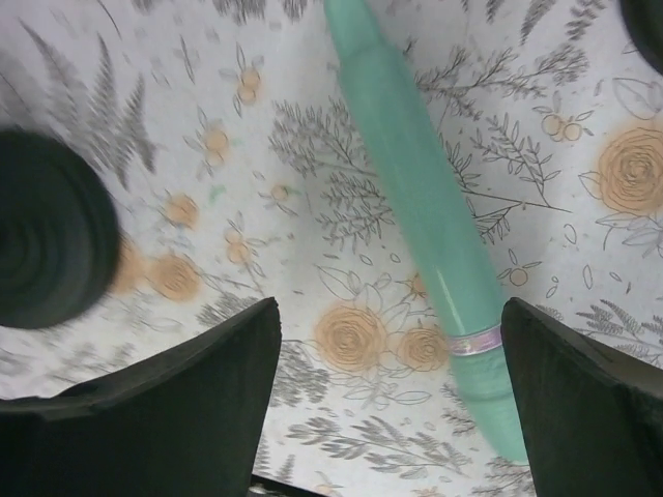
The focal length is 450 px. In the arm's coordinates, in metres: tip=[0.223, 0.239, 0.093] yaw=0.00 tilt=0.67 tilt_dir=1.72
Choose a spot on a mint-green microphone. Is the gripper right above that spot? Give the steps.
Mint-green microphone: pixel (386, 106)
Where the gripper would land: (408, 263)
Offset right in the picture ~ -0.008 m
Offset up in the picture ~ 0.071 m
Picture right, in the arm's axes = (cos(yaw), sin(yaw)) = (cos(0.00), sin(0.00)) = (1.000, 0.000)
Picture up, in the arm's axes = (-sin(yaw), cos(yaw)) = (0.000, 1.000)
Move = offset right * picture right + offset up * picture up = -0.008 * (1.000, 0.000) + 0.071 * (0.000, 1.000) = (-0.008, 0.071) m
Goal = tip + move = (0.223, 0.239) + (-0.008, 0.071) = (0.215, 0.310) m
Distance to move = sqrt((-0.008)**2 + 0.071**2) = 0.071 m
Lined up (within 0.02 m)? 0.071 >= 0.02, so no
